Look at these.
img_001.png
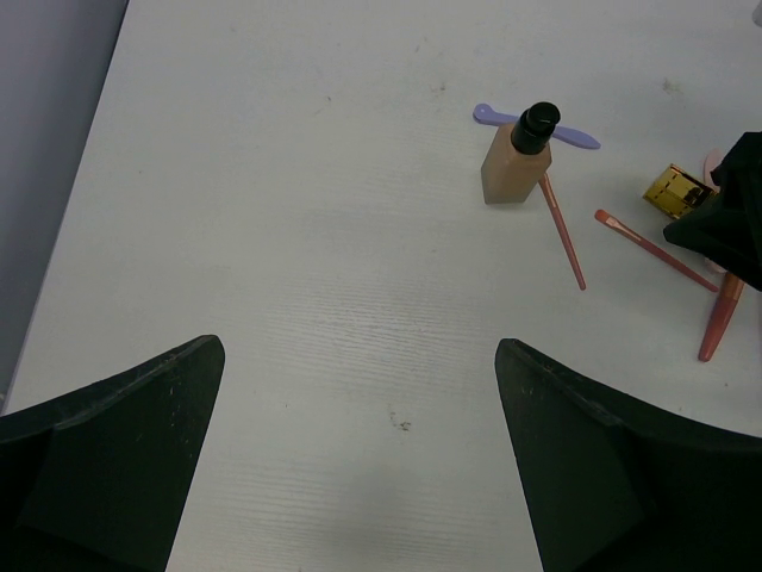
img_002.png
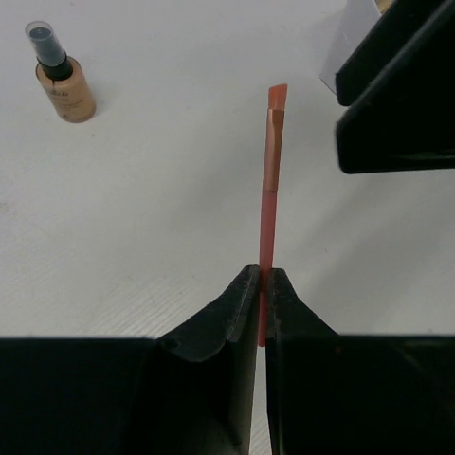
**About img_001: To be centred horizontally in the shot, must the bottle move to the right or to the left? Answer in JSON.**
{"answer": "left"}

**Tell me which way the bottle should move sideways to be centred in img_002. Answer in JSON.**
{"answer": "right"}

